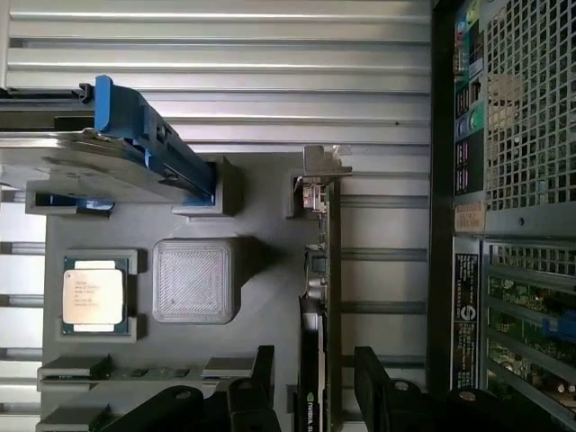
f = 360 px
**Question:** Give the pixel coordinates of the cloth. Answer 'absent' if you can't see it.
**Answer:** absent

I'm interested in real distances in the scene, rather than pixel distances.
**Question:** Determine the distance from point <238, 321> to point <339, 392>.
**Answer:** ~9 cm

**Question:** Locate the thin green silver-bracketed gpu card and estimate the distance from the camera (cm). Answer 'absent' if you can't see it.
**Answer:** <329, 270>, 18 cm

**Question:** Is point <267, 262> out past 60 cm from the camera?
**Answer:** nope

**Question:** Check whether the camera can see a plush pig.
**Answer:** nope

